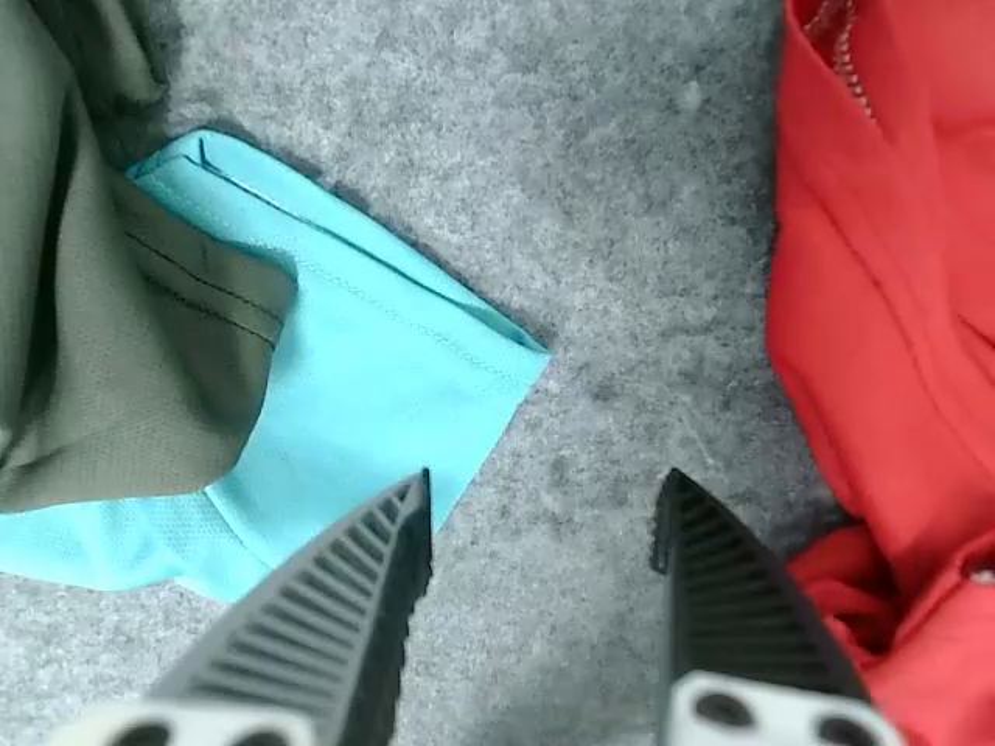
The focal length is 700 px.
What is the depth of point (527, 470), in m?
0.21
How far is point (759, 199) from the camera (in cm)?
18.7
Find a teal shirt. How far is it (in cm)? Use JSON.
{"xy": [373, 375], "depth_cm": 19.5}
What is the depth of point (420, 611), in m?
0.23
